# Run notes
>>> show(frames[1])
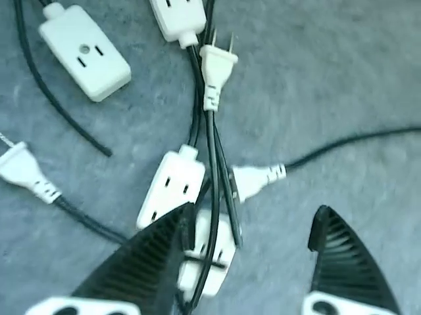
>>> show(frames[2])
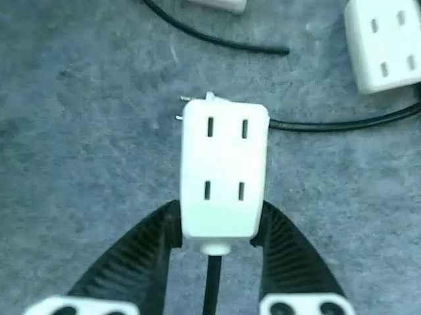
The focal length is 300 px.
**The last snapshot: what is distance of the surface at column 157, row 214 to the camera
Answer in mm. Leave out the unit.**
113

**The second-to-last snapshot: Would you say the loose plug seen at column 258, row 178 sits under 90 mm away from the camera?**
no

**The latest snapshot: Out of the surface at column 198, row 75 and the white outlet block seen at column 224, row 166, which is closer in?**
white outlet block seen at column 224, row 166

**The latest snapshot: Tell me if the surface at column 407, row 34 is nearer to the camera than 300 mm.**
yes

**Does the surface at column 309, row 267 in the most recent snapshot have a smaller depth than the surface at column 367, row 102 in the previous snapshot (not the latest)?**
yes

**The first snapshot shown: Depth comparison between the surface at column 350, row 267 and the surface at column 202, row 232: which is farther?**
surface at column 202, row 232

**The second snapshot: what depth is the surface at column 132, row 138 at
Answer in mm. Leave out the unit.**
201

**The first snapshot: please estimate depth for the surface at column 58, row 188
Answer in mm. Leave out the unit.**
194

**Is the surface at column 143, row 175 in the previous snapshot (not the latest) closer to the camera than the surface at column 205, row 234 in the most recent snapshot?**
no

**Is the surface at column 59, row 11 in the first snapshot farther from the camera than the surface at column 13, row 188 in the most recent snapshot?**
no

